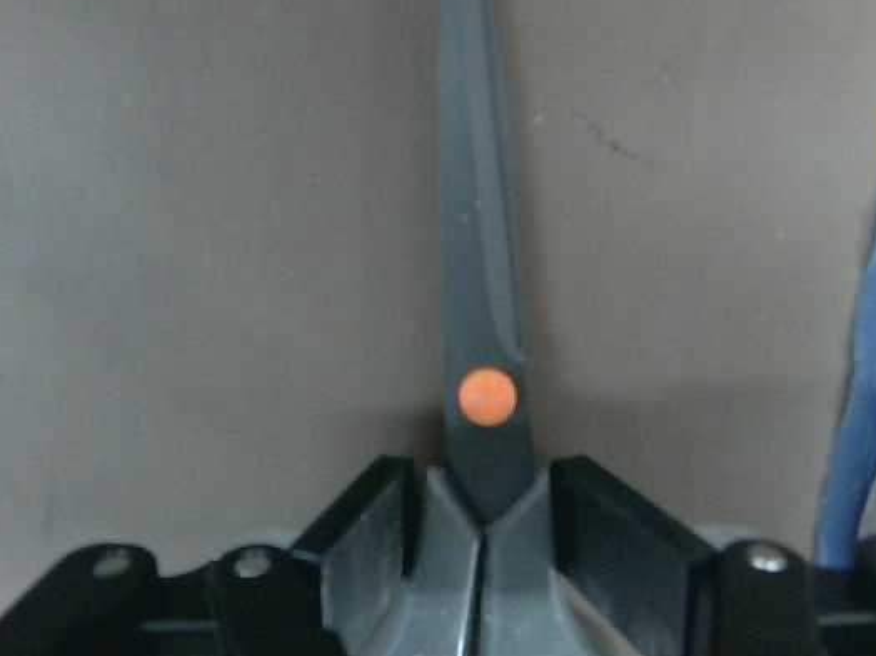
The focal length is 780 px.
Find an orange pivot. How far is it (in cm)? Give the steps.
Position in the image: (489, 389)
Edges: (459, 397), (518, 397)
Size in the image = 518 - 459 = 59 px
Actual size ≈ 1.0 cm
Distance = focal length * actual size / size in the image = 780 * 1.0 / 59 = 13.2 cm
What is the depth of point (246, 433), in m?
0.147
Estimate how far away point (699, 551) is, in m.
0.105
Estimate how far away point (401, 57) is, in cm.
13.2
